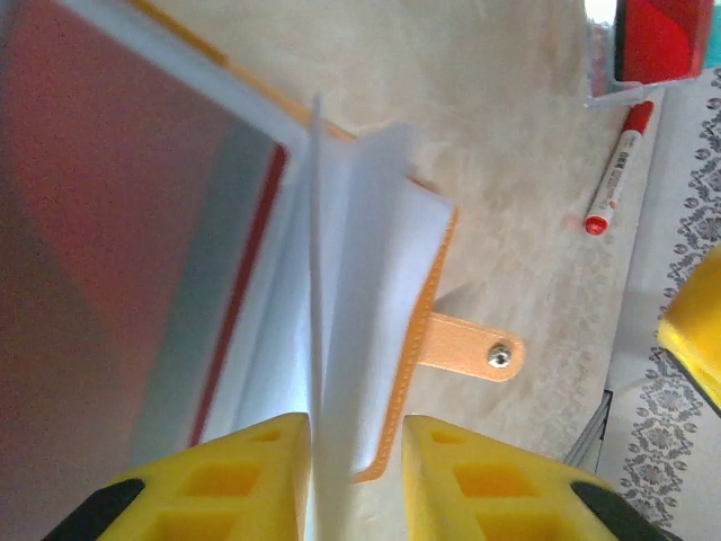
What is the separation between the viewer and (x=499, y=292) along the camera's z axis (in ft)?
0.77

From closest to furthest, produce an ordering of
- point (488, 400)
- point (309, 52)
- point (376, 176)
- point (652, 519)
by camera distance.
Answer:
point (309, 52) → point (376, 176) → point (488, 400) → point (652, 519)

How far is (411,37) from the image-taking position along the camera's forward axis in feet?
0.45

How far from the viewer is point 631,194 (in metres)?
0.46

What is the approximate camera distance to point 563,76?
244 mm

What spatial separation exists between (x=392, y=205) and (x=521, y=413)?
238 mm

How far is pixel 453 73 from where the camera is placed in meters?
0.16

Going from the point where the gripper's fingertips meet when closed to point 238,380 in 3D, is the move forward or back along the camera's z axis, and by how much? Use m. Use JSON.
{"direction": "forward", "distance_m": 0.019}

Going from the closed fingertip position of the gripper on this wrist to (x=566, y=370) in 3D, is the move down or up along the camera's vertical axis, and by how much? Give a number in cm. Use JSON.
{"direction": "down", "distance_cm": 5.1}

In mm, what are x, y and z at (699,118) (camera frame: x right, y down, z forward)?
(427, -192, 541)

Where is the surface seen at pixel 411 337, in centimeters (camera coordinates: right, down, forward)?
(2.0, 2.2, 15.5)

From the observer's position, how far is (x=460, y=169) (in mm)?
176

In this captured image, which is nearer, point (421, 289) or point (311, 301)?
point (311, 301)

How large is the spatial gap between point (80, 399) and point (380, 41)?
0.12m

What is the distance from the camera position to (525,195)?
23.5 centimetres

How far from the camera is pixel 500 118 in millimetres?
195

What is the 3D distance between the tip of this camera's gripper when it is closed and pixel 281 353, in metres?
0.03

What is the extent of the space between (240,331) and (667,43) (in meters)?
0.29

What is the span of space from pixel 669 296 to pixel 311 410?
2.069ft

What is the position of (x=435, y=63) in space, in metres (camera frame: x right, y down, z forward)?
(0.028, -0.071, 0.149)

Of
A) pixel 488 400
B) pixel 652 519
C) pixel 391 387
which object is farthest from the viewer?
pixel 652 519

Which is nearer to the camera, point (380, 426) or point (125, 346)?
point (125, 346)

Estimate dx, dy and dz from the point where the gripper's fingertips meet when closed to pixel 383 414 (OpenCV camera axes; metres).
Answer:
(0.010, 0.014, 0.058)

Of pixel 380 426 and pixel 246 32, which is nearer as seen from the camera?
pixel 246 32

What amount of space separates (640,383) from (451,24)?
649 millimetres

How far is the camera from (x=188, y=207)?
0.303 feet

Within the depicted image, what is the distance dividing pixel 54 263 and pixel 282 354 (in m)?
0.06
